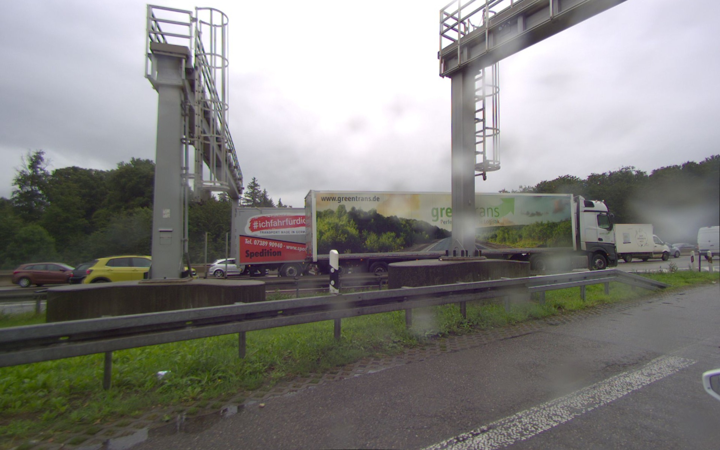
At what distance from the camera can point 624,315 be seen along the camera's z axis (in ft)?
22.4

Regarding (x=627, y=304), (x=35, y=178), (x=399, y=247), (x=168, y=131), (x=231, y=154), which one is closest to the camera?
(x=627, y=304)

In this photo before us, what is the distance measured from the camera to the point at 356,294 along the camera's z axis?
449 inches

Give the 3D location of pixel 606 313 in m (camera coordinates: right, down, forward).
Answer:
(4.77, 1.61, 7.22)

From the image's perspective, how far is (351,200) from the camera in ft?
52.8

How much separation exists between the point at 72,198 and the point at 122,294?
301 ft

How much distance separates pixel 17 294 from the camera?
9.79m

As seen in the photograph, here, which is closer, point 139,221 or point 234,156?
point 234,156

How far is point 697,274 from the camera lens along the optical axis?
46.2 ft

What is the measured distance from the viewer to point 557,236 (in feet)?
61.8

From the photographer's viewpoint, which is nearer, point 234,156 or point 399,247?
point 399,247

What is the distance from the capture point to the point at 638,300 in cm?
863

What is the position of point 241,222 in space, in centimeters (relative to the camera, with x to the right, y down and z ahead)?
(-629, -28, 1918)

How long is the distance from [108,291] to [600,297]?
1132 centimetres

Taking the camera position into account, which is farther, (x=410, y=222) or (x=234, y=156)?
(x=234, y=156)

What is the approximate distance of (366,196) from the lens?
1627 centimetres

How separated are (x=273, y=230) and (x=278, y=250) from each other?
1025mm

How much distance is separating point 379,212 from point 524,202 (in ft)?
25.0

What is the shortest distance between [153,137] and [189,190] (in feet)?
4.97

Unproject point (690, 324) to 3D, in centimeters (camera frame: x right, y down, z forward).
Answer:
(554, 158, 625)

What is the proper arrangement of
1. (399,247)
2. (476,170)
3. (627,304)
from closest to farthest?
1. (627,304)
2. (476,170)
3. (399,247)

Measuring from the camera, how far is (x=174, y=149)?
29.4 feet

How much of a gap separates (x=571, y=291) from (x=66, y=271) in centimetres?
2438
